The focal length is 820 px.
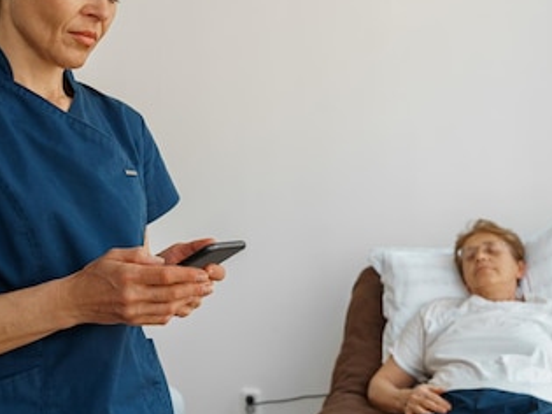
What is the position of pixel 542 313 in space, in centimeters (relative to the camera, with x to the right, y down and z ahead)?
(68, 27, 216)

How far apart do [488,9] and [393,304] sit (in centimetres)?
111

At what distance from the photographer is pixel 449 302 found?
2.29 meters

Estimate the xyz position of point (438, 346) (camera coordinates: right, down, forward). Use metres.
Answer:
(0.41, 0.35, 2.13)

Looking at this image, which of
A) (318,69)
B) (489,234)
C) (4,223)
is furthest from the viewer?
(318,69)

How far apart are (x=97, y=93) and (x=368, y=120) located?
2062 mm

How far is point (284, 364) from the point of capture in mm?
3016

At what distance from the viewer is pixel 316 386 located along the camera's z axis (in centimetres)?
301

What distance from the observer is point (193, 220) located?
304 centimetres

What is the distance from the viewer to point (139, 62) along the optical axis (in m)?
3.07

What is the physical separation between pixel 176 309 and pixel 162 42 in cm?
243

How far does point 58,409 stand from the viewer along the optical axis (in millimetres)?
760

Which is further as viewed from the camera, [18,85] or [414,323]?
[414,323]

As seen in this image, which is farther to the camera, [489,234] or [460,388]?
[489,234]

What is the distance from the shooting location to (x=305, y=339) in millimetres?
3001

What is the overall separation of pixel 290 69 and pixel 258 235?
2.02ft

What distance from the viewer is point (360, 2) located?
2.92 metres

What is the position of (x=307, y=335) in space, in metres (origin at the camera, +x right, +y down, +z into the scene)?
(0.11, 0.46, 3.00)

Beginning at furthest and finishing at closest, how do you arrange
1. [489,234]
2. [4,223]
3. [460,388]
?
[489,234] > [460,388] > [4,223]

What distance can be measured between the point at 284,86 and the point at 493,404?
4.76 feet

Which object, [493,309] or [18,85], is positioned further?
[493,309]

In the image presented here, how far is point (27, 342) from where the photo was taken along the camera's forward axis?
72 centimetres

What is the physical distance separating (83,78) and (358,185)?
115 centimetres
